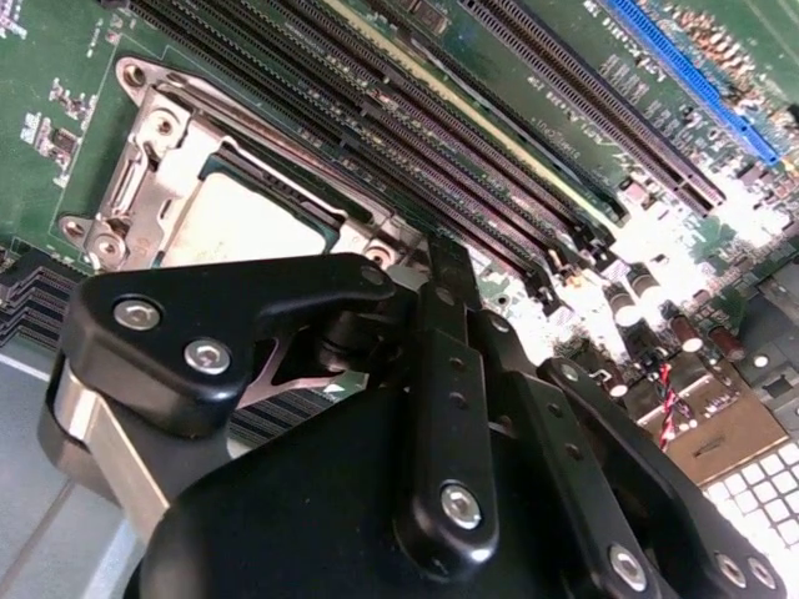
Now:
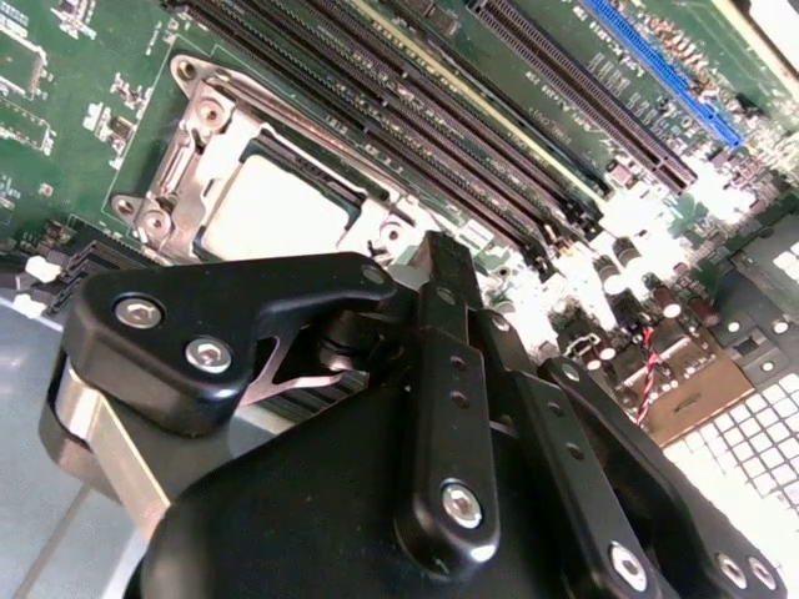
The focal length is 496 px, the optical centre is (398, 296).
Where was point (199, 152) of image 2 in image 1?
[152, 169]
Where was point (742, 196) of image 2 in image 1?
[774, 217]
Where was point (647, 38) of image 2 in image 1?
[673, 36]
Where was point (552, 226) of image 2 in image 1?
[557, 251]
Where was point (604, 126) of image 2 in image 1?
[619, 139]
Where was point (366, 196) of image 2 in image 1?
[345, 218]
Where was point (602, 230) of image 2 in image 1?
[614, 258]
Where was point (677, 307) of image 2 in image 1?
[697, 341]
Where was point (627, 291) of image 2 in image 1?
[641, 321]
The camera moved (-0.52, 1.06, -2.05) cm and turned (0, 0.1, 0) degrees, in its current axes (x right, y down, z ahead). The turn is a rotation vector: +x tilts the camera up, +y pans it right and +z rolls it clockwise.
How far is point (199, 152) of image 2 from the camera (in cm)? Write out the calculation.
Same point in image 1: (152, 169)
Lens distortion: small
Without the rotation = (152, 169) rotated by (0, -0.1, 0) degrees = (151, 169)
Shift in x = 151 - 199 = -48 px
Pixels from centre = 151 - 398 = -247 px
Depth = (focal length × move right - pixels from centre × move ahead) / shift = (496 × (-0.52) - (-247) × (-2.05)) / (-48) = (-257.92 - 506.35) / (-48) = -764.27 / (-48) = 15.9 cm
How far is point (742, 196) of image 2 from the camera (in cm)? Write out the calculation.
Same point in image 1: (774, 217)
Lens distortion: small
Without the rotation = (774, 217) rotated by (0, -0.1, 0) degrees = (773, 217)
Shift in x = 773 - 742 = 31 px
Pixels from centre = 773 - 398 = 375 px
Depth = (focal length × move right - pixels from centre × move ahead) / shift = (496 × (-0.52) - 375 × (-2.05)) / 31 = (-257.92 - (-768.75)) / 31 = 510.83 / 31 = 16.5 cm
